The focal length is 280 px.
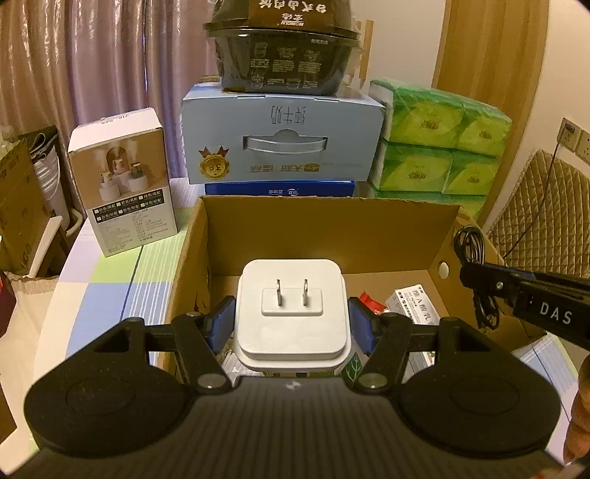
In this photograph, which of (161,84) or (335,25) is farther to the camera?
(161,84)

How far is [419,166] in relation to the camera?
391 mm

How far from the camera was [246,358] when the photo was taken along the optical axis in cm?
12.2

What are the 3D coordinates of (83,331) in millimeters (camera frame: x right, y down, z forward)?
(-268, 122, 259)

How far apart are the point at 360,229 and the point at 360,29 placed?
2.678ft

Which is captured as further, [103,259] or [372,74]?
[372,74]

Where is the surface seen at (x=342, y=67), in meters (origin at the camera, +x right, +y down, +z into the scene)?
(0.064, -0.223, 0.314)

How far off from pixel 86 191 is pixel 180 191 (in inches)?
8.87

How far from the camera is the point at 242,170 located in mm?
365

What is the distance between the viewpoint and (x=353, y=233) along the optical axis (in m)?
0.33

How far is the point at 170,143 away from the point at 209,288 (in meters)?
1.15

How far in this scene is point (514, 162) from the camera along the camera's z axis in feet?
2.41

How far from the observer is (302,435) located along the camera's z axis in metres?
0.04

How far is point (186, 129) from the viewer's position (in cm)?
31.0

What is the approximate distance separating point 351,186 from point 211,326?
351 mm

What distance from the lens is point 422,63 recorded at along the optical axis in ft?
1.73

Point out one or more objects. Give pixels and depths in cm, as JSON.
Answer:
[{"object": "open cardboard box", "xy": [325, 235], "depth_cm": 32.8}]

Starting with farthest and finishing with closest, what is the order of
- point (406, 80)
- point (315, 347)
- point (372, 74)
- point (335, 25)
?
point (372, 74) → point (406, 80) → point (335, 25) → point (315, 347)
